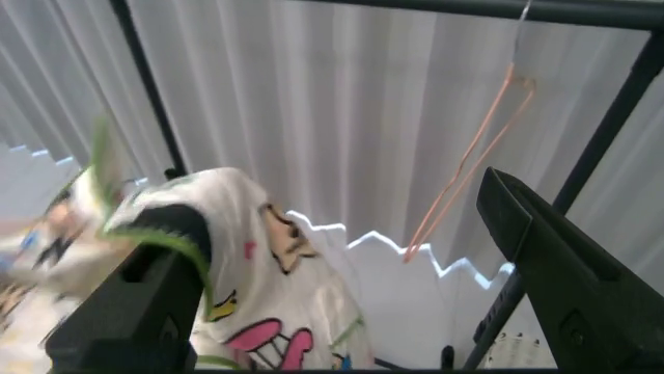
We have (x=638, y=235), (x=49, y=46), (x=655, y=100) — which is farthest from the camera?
(x=49, y=46)

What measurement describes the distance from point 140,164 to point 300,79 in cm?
108.4

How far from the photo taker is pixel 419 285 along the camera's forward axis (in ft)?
4.490

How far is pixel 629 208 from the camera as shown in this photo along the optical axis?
3.568 feet

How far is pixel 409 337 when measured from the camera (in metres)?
1.214

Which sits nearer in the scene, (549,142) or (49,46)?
(549,142)

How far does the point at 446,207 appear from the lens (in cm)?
125.8

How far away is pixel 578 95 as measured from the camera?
2.960 ft

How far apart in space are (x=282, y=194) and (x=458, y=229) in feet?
2.564

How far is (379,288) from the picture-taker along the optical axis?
1.362 meters

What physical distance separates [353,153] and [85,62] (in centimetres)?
123.3

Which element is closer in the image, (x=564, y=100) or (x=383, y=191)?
(x=564, y=100)

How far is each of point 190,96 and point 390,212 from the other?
37.34 inches

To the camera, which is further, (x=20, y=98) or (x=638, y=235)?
(x=20, y=98)

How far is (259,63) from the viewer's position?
1.176m

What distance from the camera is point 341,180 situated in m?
1.397

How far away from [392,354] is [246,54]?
116.6 centimetres

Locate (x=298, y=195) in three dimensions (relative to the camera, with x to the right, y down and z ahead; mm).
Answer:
(-139, 38, 1558)

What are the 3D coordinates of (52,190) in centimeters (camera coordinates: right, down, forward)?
(-149.1, 1.7, 180.1)

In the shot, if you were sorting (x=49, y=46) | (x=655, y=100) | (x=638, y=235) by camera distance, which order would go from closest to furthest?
1. (x=655, y=100)
2. (x=638, y=235)
3. (x=49, y=46)

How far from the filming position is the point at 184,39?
1.201 meters

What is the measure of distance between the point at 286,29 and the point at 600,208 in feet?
3.922

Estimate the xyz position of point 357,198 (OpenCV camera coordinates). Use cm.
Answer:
(12.3, 4.8, 142.6)
